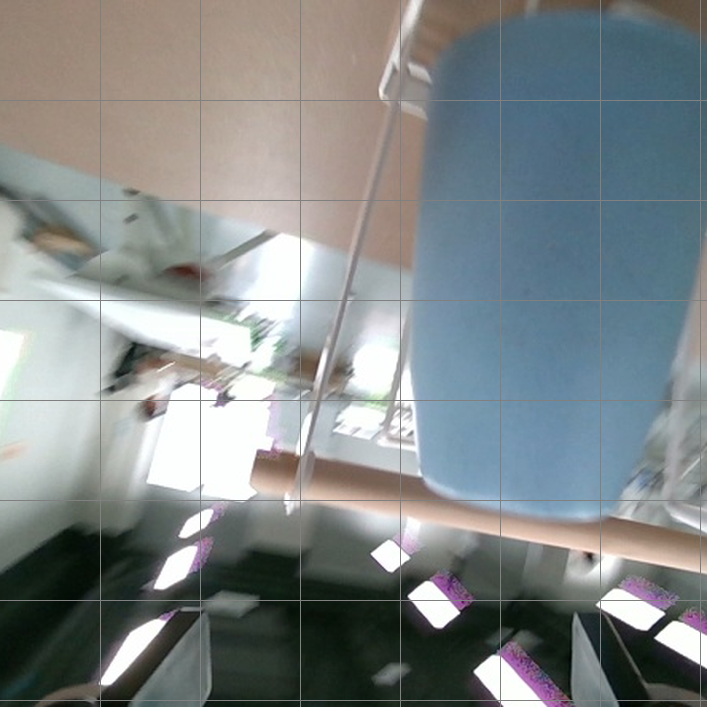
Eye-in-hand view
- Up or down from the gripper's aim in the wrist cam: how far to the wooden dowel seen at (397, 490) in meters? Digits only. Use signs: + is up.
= +0.029
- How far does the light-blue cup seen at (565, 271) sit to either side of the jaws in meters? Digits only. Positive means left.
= -0.039
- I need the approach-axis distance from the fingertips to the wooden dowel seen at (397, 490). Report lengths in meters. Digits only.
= 0.025
